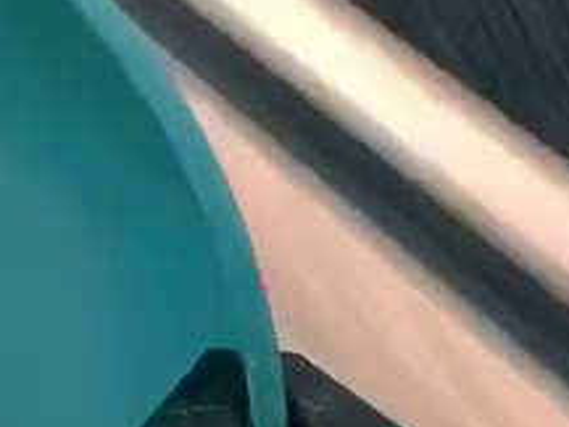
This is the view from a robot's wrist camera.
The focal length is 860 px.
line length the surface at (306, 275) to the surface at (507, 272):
4.1 centimeters
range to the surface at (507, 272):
18.2 centimeters
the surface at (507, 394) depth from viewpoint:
17.0 centimeters
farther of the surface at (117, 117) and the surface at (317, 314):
the surface at (317, 314)
